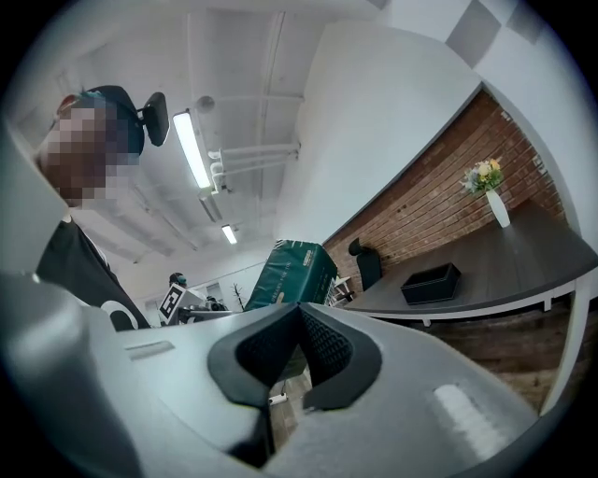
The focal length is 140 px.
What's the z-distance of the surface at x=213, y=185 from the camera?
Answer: about 6.0 feet
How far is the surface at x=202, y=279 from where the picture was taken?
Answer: about 12.5 feet
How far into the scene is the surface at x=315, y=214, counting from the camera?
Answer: about 6.9 feet
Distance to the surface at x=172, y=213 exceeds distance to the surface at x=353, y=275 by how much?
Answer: about 1.8 feet
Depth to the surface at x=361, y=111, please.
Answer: about 3.0 feet
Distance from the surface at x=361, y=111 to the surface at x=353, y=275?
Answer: about 6.2 feet
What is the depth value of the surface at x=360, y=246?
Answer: about 4.7 feet
